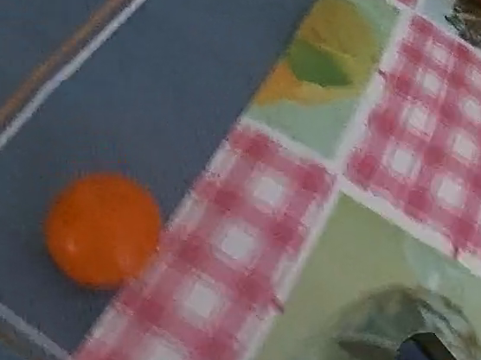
Q: The small round orange tangerine: how wide?
A) 7.6 cm
B) 15.7 cm
C) 32.4 cm
D) 3.7 cm
A: D
Q: What's the camera's distance to the small round orange tangerine?
A) 1.8 cm
B) 8.1 cm
C) 16.9 cm
D) 3.8 cm
A: C
